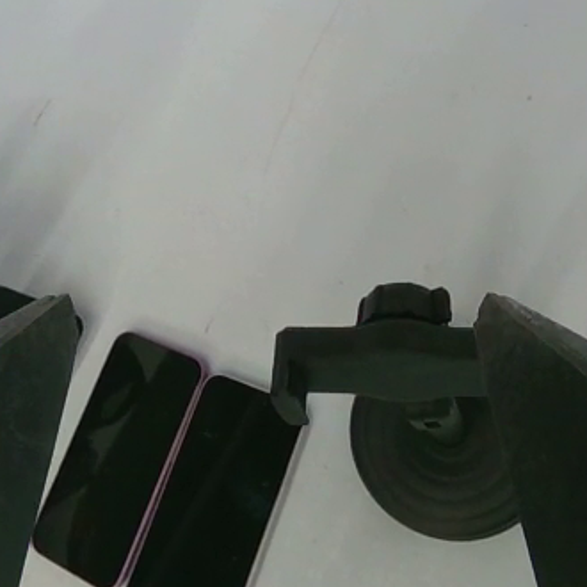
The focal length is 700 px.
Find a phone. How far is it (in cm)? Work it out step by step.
Location: (104, 493)
Opposite edges: (72, 571), (164, 347)
Size in pixels = sqrt((164 - 72)^2 + (571 - 347)^2) = 242 px
True size: about 14.4 cm
Distance = focal length * true size / size in pixels = 700 * 14.4 / 242 = 41.7 cm
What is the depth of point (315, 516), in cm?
39.5
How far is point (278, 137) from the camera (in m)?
0.49
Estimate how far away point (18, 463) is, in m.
0.12
